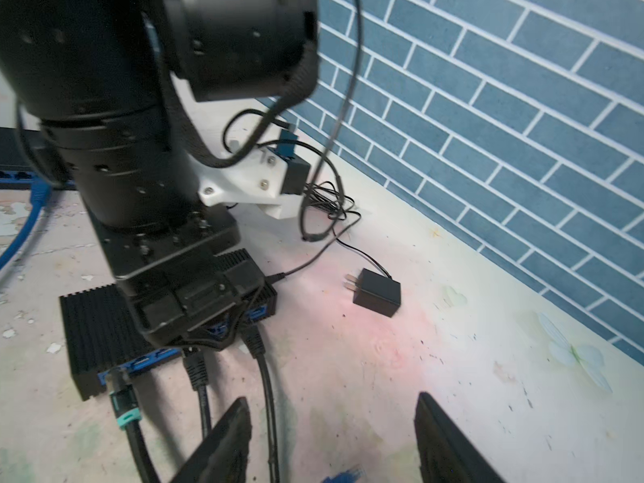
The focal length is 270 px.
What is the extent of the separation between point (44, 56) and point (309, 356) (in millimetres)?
235

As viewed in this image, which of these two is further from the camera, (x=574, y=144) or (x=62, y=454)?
(x=574, y=144)

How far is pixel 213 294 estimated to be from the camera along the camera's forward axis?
0.155 meters

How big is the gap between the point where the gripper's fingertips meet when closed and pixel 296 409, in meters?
0.144

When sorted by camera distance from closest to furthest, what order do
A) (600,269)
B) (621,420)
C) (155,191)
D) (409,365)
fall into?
1. (155,191)
2. (409,365)
3. (621,420)
4. (600,269)

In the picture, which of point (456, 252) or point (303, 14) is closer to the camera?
point (303, 14)

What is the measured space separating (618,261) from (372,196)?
0.388 m

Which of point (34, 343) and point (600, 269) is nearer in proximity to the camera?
point (34, 343)

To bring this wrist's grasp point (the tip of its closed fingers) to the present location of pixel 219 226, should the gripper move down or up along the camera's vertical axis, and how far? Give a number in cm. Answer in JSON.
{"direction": "up", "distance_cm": 6.2}

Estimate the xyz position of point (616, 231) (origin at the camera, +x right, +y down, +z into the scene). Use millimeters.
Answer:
(436, -14, 389)

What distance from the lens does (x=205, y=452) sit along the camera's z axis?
0.069m

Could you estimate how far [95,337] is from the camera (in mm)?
182

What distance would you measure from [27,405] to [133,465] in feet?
0.248

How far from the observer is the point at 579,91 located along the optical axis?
36.3 cm

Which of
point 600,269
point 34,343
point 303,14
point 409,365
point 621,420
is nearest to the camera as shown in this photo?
point 303,14

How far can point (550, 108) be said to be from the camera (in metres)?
0.385

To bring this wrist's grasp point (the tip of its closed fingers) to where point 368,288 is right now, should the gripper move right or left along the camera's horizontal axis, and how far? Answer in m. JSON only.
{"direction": "right", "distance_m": 0.050}

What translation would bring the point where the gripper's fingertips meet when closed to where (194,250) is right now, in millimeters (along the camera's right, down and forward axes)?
(-71, -49, 57)

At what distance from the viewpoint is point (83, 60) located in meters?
0.105

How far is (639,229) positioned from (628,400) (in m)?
0.222

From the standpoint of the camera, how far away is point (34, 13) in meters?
0.094

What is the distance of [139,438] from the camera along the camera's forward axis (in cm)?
15.6

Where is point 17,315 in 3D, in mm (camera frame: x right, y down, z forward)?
(-223, 51, 204)

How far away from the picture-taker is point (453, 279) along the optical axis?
0.404 metres

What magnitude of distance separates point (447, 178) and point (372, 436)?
429 millimetres

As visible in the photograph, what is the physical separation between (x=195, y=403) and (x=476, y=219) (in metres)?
0.506

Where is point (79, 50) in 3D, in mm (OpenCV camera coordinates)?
(-87, -64, 103)
